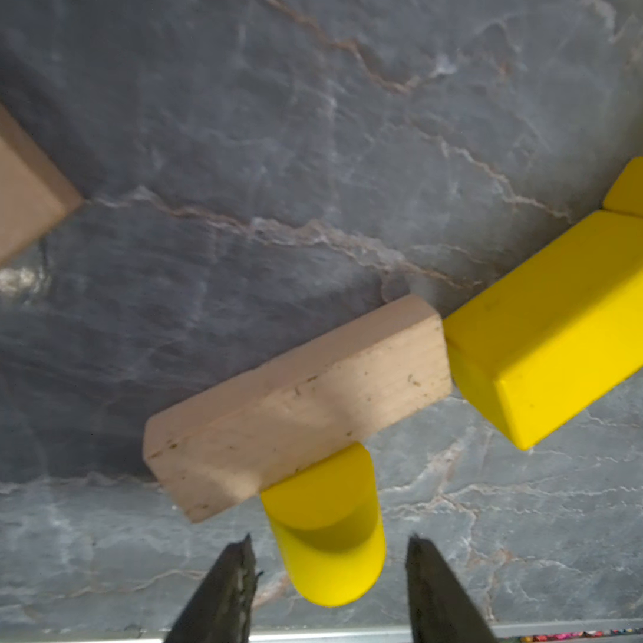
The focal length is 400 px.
If one sentence says the yellow cube at (x=596, y=304) is not left of centre and another says the yellow cube at (x=596, y=304) is not right of centre, which sentence is correct, the first or the second?

the first

If the yellow cube at (x=596, y=304) were slid straight toward the yellow cylinder at (x=322, y=508), would it move left or right across the image?

left

